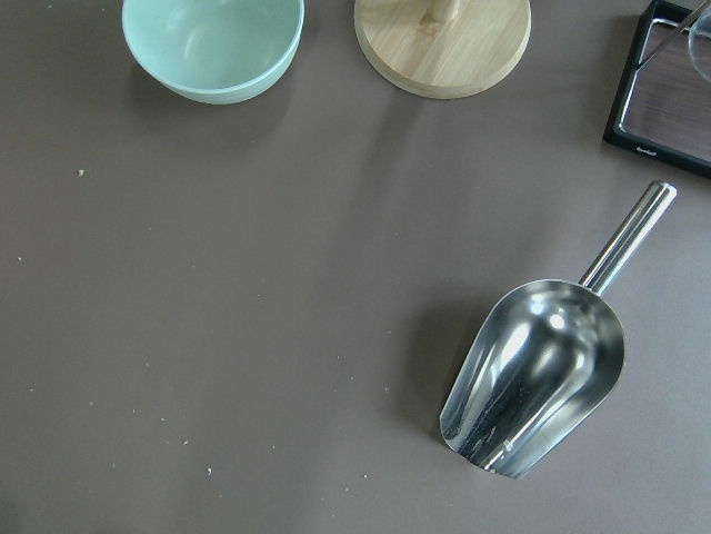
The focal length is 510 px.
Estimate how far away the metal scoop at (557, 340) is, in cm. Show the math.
True size ≈ 23.8 cm
Edges: (475, 464), (662, 183)
Size in pixels = √((662 - 475)² + (464 - 183)²) = 338 px
Distance from the camera = focal length · true size / size in pixels = 510 · 23.8 / 338 = 35.9 cm
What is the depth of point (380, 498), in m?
0.37
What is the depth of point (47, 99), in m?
0.43
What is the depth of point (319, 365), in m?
0.39
